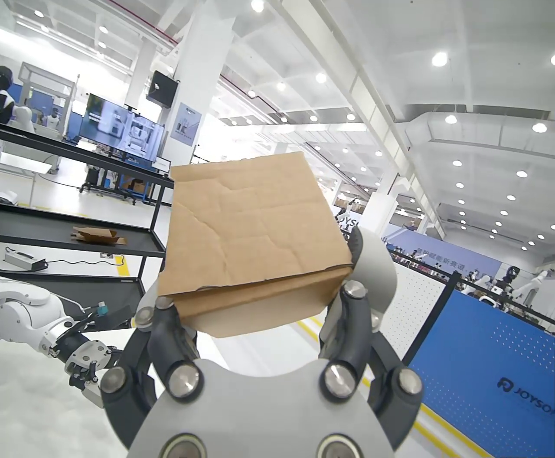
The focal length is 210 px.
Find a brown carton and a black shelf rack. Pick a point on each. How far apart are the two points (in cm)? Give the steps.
Brown carton: at (259, 255), depth ≈ 9.2 cm
Black shelf rack: at (124, 298), depth ≈ 108.7 cm
Gap across the image ≈ 84.8 cm
Depth gap = 108.7 - 9.2 = 99.5 cm
Distance = sqrt(gap across the image^2 + depth gap^2) = sqrt(84.8^2 + 99.5^2) = 130.7 cm
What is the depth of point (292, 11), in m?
2.183
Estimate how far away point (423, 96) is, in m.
3.004
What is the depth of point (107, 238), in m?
0.869
